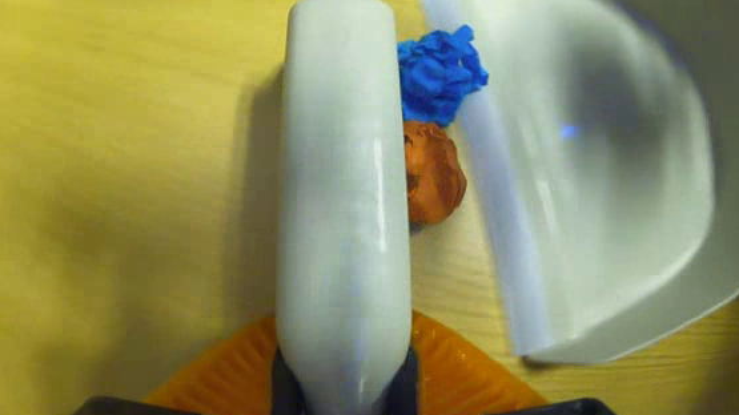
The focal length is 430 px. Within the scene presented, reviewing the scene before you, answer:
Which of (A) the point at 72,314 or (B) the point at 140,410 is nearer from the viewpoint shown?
(B) the point at 140,410

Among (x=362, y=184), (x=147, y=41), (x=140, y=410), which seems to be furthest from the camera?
(x=147, y=41)

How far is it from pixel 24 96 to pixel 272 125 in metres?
0.136

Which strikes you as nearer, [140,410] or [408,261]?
[140,410]

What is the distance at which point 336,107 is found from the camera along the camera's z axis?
0.391 ft

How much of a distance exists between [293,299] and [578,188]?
0.419 feet

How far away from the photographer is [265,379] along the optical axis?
0.354 ft

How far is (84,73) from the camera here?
0.517ft

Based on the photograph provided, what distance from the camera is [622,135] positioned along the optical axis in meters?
0.168

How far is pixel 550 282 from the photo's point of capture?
0.165 metres

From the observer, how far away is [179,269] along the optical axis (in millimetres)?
153

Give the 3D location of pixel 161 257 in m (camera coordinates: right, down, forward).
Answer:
(-0.080, 0.026, 0.153)

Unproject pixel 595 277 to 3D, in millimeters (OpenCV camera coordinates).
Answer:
(97, 39, 165)

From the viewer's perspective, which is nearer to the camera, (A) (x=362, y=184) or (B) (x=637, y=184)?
(A) (x=362, y=184)

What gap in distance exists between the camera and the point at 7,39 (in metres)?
0.157

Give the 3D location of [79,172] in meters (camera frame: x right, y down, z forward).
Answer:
(-0.126, -0.011, 0.154)

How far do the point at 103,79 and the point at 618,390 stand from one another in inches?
11.61

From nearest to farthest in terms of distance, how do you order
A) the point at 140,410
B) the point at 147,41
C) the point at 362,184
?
the point at 140,410 → the point at 362,184 → the point at 147,41

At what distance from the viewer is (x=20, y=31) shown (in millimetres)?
158

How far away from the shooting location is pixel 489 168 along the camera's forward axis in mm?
167

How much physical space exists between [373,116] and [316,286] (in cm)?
5.7

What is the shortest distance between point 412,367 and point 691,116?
0.186 metres

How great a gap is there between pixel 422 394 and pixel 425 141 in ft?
0.297
